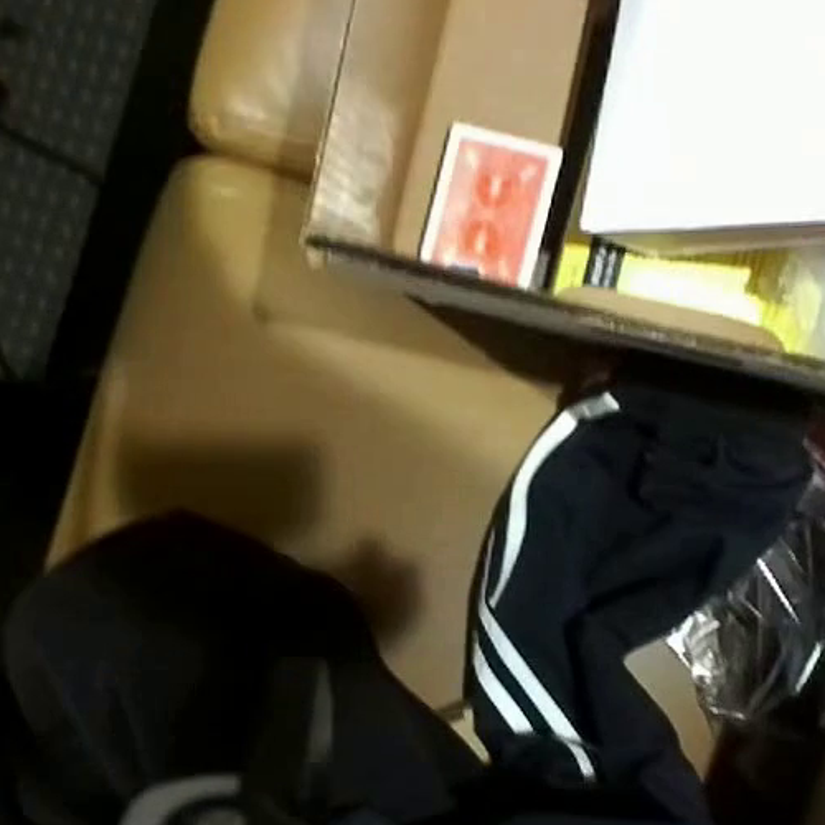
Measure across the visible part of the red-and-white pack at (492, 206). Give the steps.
True size ≈ 6.8 cm
Edges: (433, 192), (546, 219)
Apparent size = √((546 − 433)² + (219 − 192)²) = 116 px
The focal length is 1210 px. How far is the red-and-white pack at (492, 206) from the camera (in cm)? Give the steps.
Depth = focal length × true size ÷ apparent size = 1210 × 6.8 ÷ 116 = 70.9 cm
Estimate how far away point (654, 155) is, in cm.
60.3
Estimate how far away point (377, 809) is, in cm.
57.8
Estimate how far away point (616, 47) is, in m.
0.63
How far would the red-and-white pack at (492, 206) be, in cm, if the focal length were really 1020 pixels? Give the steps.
Depth = focal length × true size ÷ apparent size = 1020 × 6.8 ÷ 116 = 59.8 cm
